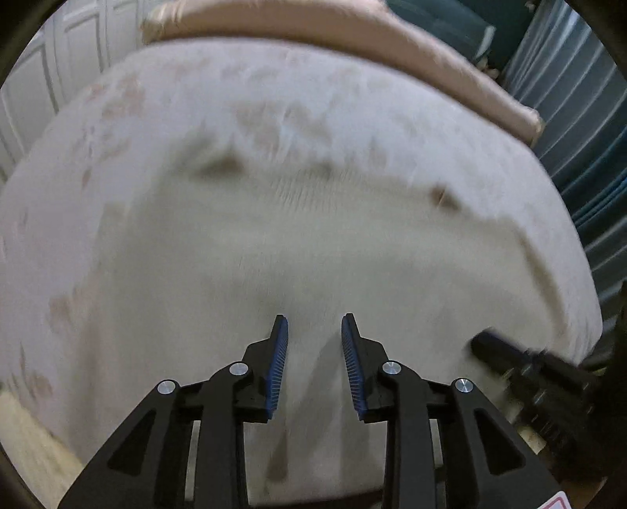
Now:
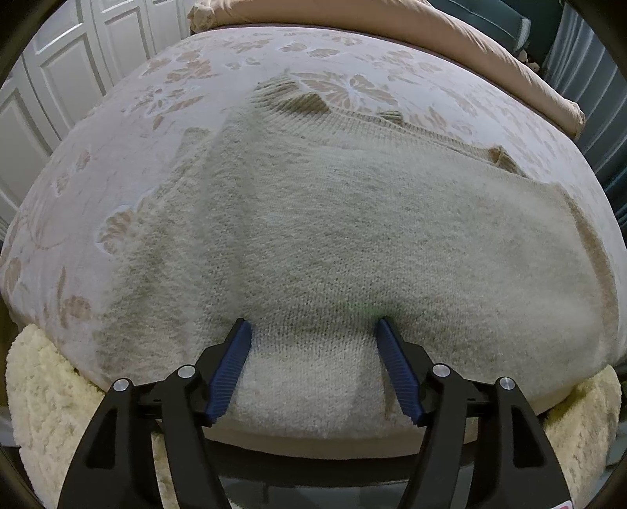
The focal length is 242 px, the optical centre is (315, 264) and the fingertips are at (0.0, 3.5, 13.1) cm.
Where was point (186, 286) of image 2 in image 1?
[118, 374]
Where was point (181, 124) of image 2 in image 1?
[106, 182]
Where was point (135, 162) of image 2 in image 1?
[66, 230]
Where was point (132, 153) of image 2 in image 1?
[64, 217]
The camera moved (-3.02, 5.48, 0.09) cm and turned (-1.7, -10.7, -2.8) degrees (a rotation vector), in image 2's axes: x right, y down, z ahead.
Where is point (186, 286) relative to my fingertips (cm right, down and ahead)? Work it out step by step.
In image 1: (118, 374)
Lens distortion: too large to triangulate
Depth by eye ≈ 11.9 cm
Right of the camera ≈ -7.1 cm
Down from the camera ≈ 1.2 cm
From the fingertips = (right, down, depth) - fingertips = (-7.1, 1.2, 11.9) - (0.0, 3.5, 13.1) = (-7.1, -2.3, -1.2) cm
Between the fingers? no
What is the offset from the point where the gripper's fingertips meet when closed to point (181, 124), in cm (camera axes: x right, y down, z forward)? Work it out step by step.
In image 1: (106, 182)
Lens distortion: too large to triangulate
Depth by eye ≈ 20.5 cm
Right of the camera ≈ -14.9 cm
Down from the camera ≈ -15.6 cm
From the fingertips = (right, down, depth) - fingertips = (-14.9, -15.6, 20.5) - (0.0, 3.5, 13.1) = (-14.9, -19.1, 7.4) cm
Between the fingers? no
